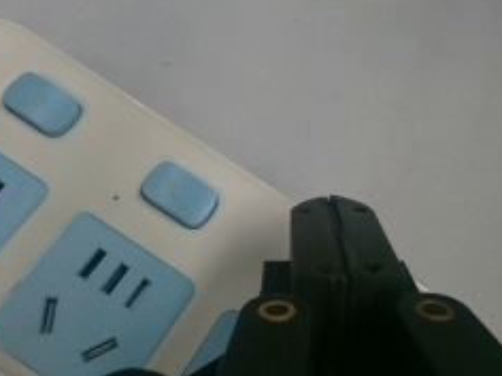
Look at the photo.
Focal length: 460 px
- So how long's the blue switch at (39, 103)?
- 1.9 cm
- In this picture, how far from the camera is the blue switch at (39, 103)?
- 11.7 cm
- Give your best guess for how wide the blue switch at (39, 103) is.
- 1.2 cm
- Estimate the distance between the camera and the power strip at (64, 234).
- 10.9 cm
